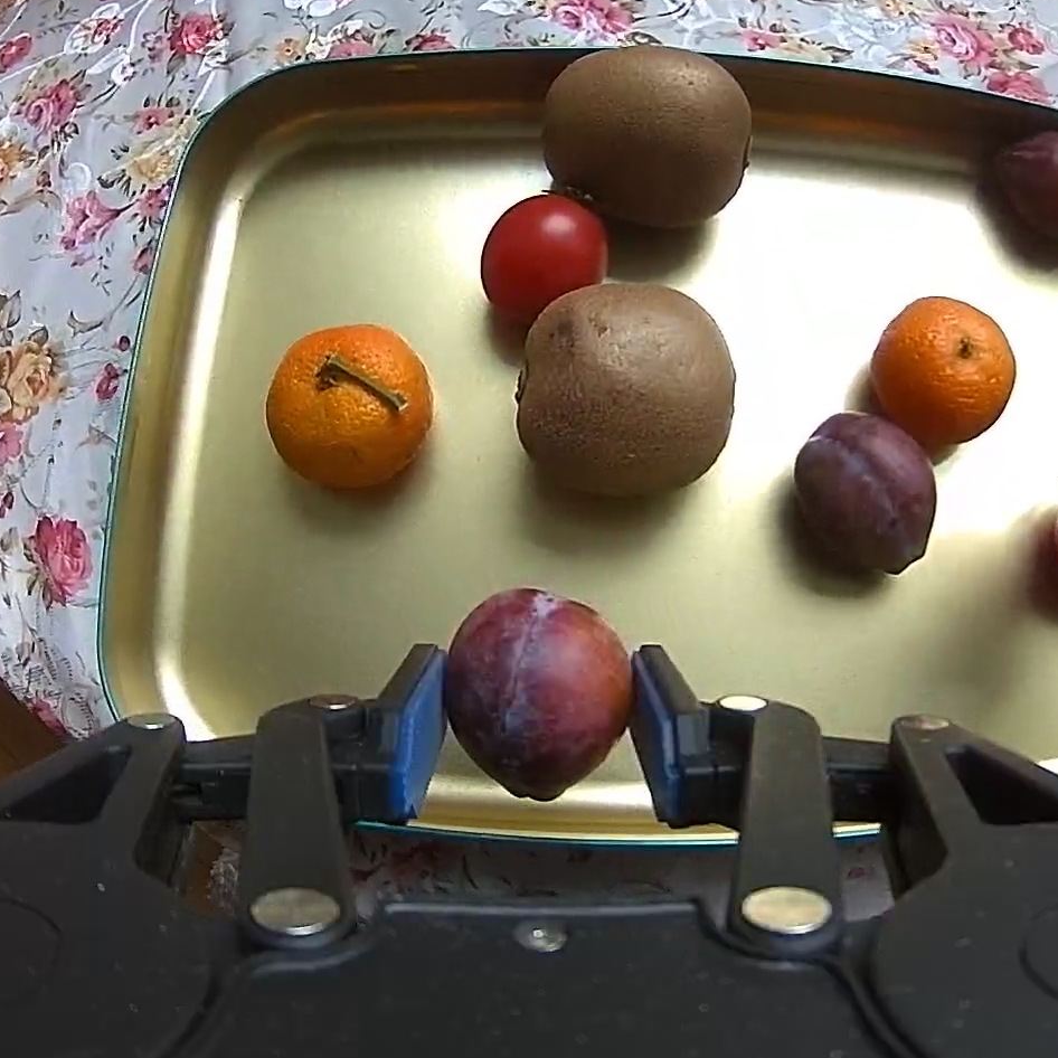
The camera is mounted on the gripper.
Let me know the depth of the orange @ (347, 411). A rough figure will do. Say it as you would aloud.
eight inches
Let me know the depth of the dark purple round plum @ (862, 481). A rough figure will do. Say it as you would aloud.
eight inches
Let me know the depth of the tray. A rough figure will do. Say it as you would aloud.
ten inches
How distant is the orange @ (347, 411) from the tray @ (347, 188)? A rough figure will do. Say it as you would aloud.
four inches
